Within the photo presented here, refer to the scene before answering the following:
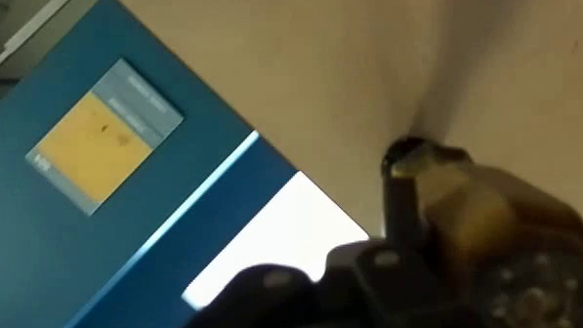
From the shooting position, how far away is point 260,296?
0.376 ft

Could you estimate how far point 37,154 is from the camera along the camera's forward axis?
6.380 feet

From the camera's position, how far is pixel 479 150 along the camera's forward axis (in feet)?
0.972

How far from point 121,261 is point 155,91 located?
0.458 metres

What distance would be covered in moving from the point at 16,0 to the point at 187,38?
4.457 m

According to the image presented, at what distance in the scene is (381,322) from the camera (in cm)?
10.6

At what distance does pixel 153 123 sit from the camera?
193.8 cm

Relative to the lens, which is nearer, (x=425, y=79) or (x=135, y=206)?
(x=425, y=79)

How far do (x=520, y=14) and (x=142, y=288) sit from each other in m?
2.750

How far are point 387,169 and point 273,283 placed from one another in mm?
178

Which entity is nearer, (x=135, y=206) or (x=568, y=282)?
(x=568, y=282)

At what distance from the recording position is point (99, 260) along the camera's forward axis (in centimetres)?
196.8

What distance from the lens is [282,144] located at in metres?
0.296

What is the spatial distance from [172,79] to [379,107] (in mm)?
1685

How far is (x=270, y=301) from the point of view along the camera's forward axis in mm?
113

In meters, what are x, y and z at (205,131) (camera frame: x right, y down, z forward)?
(-0.223, -0.088, 1.946)

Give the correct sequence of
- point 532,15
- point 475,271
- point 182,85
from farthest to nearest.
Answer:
1. point 182,85
2. point 532,15
3. point 475,271

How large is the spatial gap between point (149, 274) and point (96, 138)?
1.083 meters

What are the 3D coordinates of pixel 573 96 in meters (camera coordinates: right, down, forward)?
(0.120, -0.029, 0.293)

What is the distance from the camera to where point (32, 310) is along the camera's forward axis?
197.0 centimetres

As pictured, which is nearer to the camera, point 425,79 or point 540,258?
point 540,258

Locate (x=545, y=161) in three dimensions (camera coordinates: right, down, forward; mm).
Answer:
(109, -1, 297)

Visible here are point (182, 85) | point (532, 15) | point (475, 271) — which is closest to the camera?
point (475, 271)
